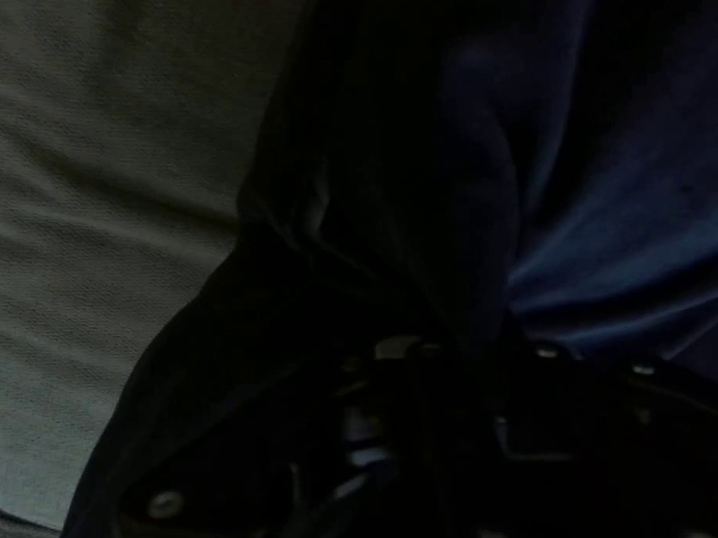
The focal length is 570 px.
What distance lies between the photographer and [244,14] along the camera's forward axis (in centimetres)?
33.9

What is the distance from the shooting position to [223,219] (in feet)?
1.264

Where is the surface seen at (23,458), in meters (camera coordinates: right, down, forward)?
(-0.263, 0.149, 0.446)

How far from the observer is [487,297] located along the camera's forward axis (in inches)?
5.99

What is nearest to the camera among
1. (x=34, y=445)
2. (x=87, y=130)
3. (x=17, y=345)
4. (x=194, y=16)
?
(x=194, y=16)

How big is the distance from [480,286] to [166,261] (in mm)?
293

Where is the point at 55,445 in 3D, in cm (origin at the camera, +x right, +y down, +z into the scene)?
(-23.6, 13.7, 44.1)

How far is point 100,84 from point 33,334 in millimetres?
188

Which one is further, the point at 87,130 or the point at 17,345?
the point at 17,345

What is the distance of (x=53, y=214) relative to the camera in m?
0.378

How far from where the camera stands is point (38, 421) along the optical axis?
17.06 inches

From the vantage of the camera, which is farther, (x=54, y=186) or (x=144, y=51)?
(x=54, y=186)

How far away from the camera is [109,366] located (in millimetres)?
420

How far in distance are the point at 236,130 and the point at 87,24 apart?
0.104 metres

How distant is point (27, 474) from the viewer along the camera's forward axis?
451 mm

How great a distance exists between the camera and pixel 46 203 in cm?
37.6

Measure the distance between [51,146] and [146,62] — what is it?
8.5 centimetres

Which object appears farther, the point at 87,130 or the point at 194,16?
the point at 87,130

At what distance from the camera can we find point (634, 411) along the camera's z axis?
10.4 centimetres

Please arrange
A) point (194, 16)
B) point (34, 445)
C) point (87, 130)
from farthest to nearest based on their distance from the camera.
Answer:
point (34, 445)
point (87, 130)
point (194, 16)

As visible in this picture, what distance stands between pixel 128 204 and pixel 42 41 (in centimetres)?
10.8

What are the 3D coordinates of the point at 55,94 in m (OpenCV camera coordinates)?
(-0.188, -0.108, 0.352)
